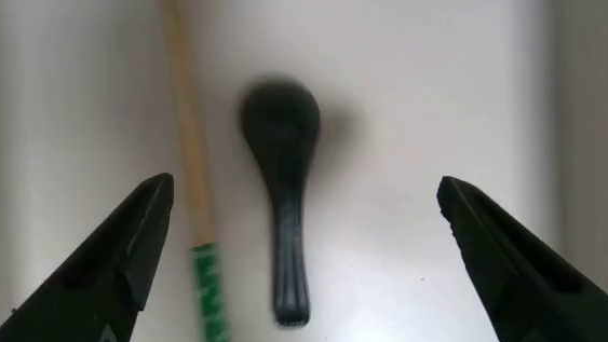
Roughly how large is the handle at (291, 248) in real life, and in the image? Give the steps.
True size: about 8.1 cm
Edge pixels: (291, 196), (291, 326)
Size in pixels = 326 - 196 = 130 px
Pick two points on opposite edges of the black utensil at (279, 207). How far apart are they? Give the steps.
True size: about 15.2 cm
Edge pixels: (279, 80), (279, 324)
Size in pixels = 324 - 80 = 244 px
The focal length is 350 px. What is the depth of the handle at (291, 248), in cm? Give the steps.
Depth = focal length * true size / size in pixels = 350 * 8.1 / 130 = 21.8 cm
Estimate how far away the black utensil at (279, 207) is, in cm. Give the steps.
Depth = focal length * true size / size in pixels = 350 * 15.2 / 244 = 21.8 cm
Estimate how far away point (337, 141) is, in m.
0.224
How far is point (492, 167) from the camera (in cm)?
22.0
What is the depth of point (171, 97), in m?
0.221
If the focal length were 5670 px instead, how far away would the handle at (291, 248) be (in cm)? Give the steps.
Depth = focal length * true size / size in pixels = 5670 * 8.1 / 130 = 353.3 cm
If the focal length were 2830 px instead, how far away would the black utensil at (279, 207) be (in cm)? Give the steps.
Depth = focal length * true size / size in pixels = 2830 * 15.2 / 244 = 176.3 cm
